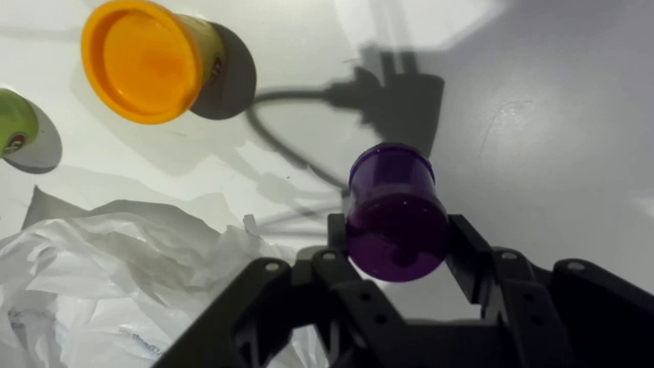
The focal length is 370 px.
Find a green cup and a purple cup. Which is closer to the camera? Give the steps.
Green cup: pixel (18, 115), depth: about 22.5 cm
Purple cup: pixel (396, 199), depth: about 14.4 cm
Depths: 14.4 < 22.5
Closer: purple cup
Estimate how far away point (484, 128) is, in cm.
20.9
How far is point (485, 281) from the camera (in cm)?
12.9
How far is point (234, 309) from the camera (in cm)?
9.7
